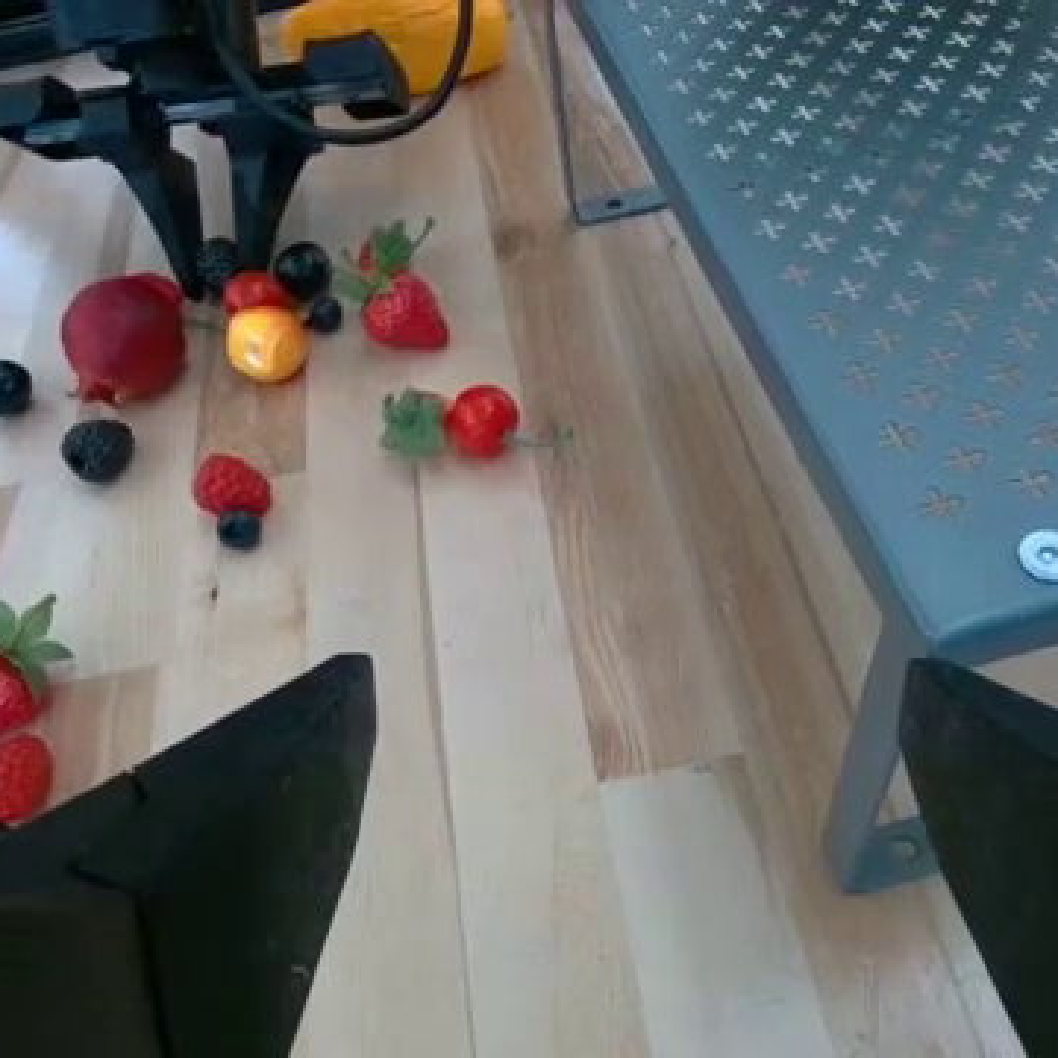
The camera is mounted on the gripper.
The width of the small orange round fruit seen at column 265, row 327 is 3 cm.
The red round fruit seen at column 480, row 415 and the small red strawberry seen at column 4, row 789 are 19 cm apart.
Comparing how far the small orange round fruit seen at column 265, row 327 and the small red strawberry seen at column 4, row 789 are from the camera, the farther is the small orange round fruit.
